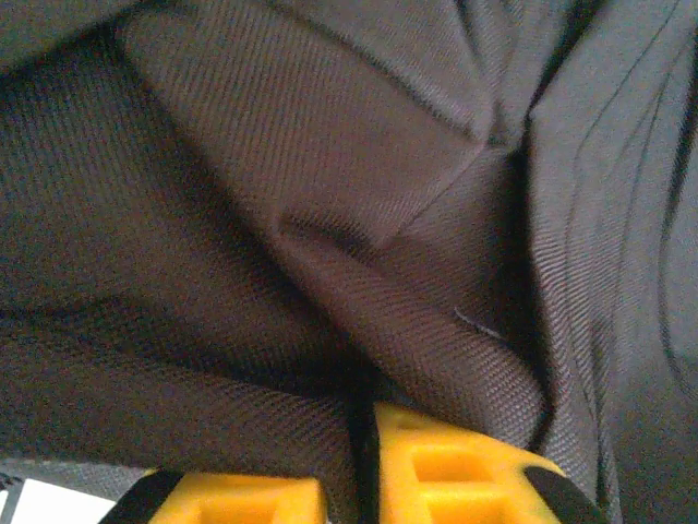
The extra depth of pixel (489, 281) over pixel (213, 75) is 3 cm.
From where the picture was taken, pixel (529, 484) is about 6 cm away.
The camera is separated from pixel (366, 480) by 7 cm.
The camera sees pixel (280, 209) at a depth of 8 cm.
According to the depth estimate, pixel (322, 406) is 7 cm from the camera.
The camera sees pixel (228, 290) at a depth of 8 cm.
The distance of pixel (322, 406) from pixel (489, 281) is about 5 cm.
